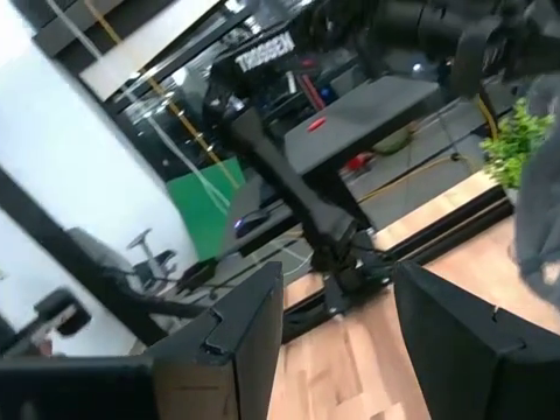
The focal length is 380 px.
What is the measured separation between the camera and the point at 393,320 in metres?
0.58

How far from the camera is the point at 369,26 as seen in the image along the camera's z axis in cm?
37.7

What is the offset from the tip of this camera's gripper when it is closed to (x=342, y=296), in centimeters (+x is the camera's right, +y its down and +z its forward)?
(9.4, 13.7, 56.4)

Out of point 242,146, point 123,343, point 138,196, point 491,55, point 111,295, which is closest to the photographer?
point 491,55

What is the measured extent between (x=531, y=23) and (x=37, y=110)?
11.798 feet

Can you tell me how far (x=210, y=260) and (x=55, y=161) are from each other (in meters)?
1.51

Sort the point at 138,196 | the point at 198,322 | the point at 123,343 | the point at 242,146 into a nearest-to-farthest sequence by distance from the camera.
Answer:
the point at 198,322, the point at 242,146, the point at 123,343, the point at 138,196

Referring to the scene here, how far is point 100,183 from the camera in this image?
3.28 metres

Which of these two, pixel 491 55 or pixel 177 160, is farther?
pixel 177 160

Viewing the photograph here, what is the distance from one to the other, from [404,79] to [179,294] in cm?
273.3

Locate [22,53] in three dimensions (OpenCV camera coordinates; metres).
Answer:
(-2.027, -1.241, 3.144)

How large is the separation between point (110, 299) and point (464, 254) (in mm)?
600

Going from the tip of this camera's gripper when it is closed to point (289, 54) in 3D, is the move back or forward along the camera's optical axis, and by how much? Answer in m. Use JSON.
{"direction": "forward", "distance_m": 0.347}

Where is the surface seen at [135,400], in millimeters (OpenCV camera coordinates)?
(-13, 18, 36)

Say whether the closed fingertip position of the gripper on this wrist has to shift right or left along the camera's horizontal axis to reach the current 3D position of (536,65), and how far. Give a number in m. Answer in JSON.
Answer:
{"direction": "right", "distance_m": 0.199}

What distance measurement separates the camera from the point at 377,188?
2994mm

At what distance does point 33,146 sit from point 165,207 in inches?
43.57

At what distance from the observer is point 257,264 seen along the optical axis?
309.1 centimetres

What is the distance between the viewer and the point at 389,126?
3.256 feet

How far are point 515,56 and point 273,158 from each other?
36.4cm

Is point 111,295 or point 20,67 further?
point 20,67

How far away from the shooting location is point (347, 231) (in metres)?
0.64

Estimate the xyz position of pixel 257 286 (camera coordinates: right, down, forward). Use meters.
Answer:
(-0.005, 0.017, 0.086)

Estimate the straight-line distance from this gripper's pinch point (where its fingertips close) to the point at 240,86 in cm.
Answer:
47.2

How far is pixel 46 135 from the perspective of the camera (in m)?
3.12

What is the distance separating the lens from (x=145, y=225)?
340.0cm

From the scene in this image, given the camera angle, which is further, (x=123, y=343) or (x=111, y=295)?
(x=123, y=343)
